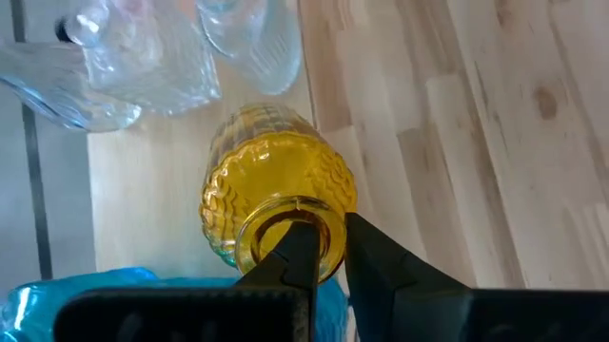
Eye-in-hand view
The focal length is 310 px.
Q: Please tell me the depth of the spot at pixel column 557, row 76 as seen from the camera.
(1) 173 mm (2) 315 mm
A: 2
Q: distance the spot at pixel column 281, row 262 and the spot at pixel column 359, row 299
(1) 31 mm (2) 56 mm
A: 1
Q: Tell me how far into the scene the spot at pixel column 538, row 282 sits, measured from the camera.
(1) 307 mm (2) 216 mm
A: 1
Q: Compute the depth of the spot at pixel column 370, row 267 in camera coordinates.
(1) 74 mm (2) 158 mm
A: 1
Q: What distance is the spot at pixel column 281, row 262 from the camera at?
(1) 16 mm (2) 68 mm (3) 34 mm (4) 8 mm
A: 2
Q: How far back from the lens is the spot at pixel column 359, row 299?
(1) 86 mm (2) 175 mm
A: 1
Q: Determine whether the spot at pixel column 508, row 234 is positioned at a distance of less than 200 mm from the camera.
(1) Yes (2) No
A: 2
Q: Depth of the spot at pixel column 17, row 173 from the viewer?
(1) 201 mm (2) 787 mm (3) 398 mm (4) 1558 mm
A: 4
